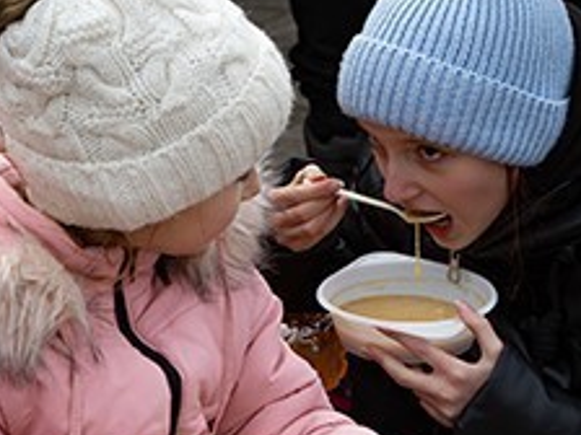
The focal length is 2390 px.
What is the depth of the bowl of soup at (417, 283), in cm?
314.8
